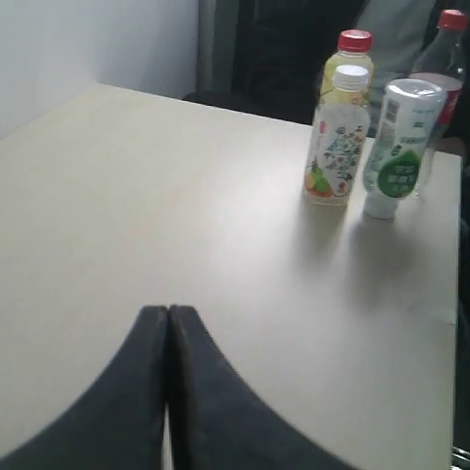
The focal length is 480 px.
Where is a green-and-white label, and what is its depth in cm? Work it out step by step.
Location: (397, 149)
Edge pixels: (385, 194), (411, 108)
Span in the image = √((411 - 385)² + (194 - 108)²) = 90 px
True span ≈ 11.1 cm
Depth = focal length · true span / span in the image = 480 · 11.1 / 90 = 59.2 cm
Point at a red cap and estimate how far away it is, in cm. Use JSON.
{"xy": [452, 20], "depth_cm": 54.5}
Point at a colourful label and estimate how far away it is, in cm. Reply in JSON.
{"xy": [335, 137], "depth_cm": 59.8}
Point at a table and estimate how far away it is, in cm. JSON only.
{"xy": [102, 246], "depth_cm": 60.7}
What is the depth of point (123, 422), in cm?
6.9
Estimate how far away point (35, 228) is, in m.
0.640
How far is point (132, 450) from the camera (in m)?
0.061
